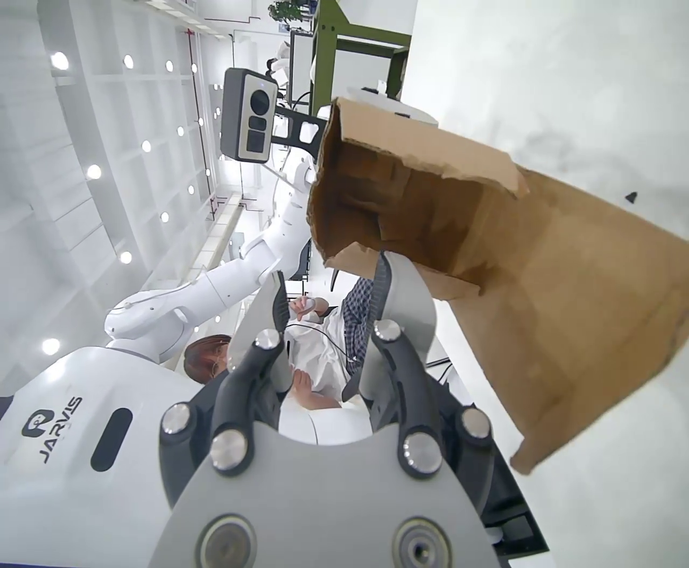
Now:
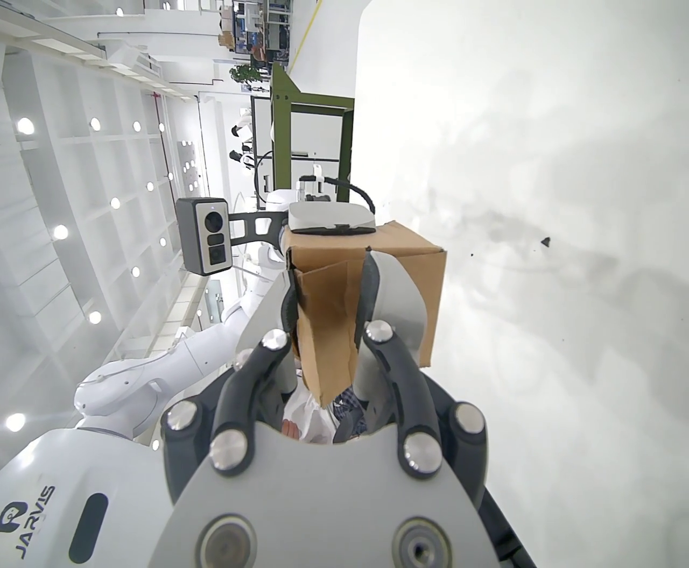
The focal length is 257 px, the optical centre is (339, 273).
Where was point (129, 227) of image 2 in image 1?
[160, 171]
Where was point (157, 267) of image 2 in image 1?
[185, 214]
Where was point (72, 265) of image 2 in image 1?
[105, 205]
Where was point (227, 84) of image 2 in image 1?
[265, 22]
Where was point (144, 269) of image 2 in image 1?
[173, 215]
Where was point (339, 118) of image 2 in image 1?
[387, 61]
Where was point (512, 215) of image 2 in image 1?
[597, 162]
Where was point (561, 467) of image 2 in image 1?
[600, 442]
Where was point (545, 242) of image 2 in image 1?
[630, 197]
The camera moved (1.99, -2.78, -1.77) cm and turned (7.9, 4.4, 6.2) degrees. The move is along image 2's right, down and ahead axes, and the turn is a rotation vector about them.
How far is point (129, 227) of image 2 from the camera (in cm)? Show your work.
Same point in image 1: (160, 171)
Lens distortion: too large to triangulate
Depth ≈ 473.2 cm
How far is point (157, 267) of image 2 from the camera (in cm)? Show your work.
Same point in image 1: (185, 214)
Lens distortion: small
Without the rotation = (185, 214) rotated by (-7.9, -4.4, -6.2) degrees = (156, 267)
Parallax in x = 156 - 157 = -1 px, too small to triangulate
Depth ≈ 554.2 cm
